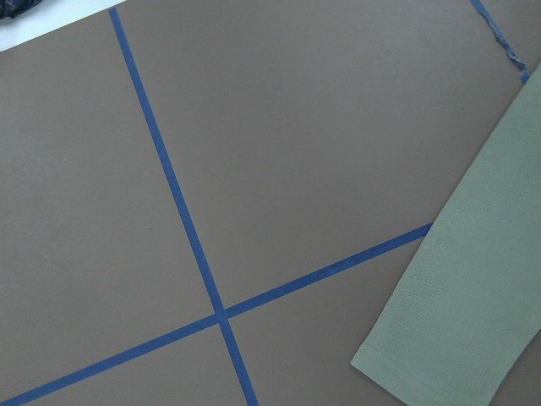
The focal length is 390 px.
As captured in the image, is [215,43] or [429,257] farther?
[215,43]

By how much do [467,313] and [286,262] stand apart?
0.181m

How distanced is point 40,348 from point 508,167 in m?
0.515

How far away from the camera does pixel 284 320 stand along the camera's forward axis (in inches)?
15.29

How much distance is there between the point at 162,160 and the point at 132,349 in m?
0.200

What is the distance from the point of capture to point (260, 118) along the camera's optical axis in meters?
0.440

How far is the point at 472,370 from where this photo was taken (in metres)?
0.366

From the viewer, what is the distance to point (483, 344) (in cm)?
37.0

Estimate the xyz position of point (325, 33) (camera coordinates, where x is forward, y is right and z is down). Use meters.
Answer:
(0.459, 0.063, -0.201)

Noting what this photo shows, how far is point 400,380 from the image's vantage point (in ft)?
1.208

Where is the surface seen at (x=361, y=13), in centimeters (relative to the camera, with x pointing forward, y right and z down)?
(46.2, 10.6, -22.6)

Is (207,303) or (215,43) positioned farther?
(215,43)

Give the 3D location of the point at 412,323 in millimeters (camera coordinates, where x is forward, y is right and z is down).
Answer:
(380, 136, 114)

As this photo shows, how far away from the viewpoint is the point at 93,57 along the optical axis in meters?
0.473

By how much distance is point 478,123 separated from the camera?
1.384 feet

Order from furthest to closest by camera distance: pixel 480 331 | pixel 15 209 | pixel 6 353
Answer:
pixel 15 209
pixel 6 353
pixel 480 331

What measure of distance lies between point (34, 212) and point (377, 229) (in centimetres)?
37.1

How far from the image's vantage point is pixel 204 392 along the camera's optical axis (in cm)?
37.8

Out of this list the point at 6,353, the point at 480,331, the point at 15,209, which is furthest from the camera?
the point at 15,209

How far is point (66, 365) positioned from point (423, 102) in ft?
1.520

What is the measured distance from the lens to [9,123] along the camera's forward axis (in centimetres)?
46.0

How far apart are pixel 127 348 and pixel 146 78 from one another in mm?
300

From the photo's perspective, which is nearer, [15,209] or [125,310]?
[125,310]
